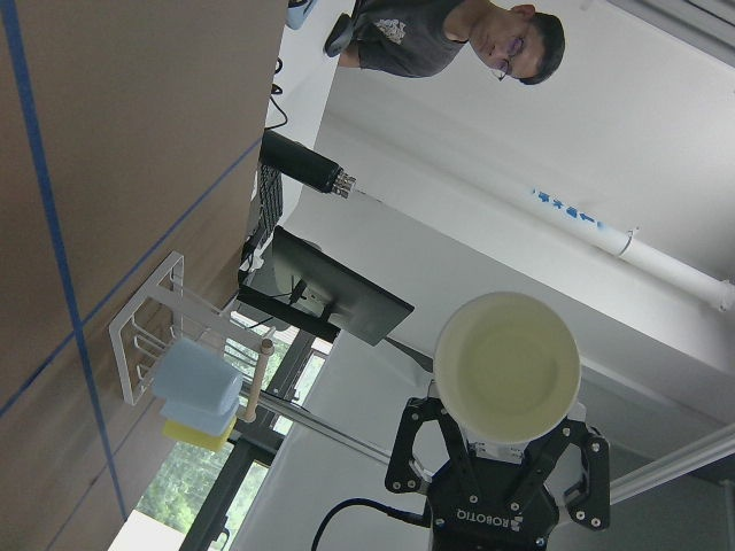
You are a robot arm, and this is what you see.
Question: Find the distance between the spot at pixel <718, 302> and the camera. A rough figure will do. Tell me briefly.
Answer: The spot at pixel <718, 302> sits 2.49 meters from the camera.

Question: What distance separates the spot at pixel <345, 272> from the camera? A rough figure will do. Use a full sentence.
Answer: The photo places the spot at pixel <345, 272> at a depth of 1.04 meters.

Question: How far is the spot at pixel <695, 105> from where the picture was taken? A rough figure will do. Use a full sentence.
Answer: The camera's distance to the spot at pixel <695, 105> comes out to 2.42 meters.

